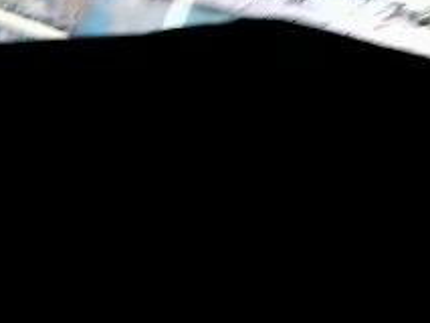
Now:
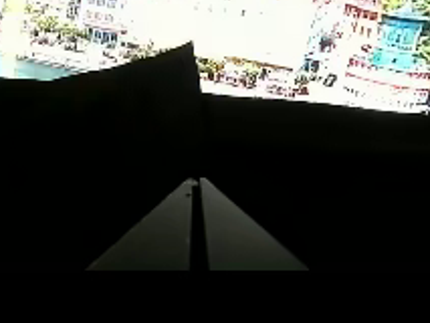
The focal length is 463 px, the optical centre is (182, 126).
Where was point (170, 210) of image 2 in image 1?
on the gripper
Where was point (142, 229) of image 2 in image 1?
on the gripper
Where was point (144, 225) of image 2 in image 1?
on the gripper
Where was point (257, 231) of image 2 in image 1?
on the gripper
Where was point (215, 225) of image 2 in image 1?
on the gripper
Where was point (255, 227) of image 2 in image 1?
on the gripper
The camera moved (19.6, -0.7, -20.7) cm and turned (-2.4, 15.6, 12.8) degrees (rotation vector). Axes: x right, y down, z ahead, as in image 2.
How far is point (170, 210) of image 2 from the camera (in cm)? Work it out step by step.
In image 1: it moves with the camera, so can't triangulate
Estimated depth ≈ 16.0 cm
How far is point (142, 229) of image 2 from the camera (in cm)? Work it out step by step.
In image 1: it moves with the camera, so can't triangulate
Estimated depth ≈ 14.4 cm
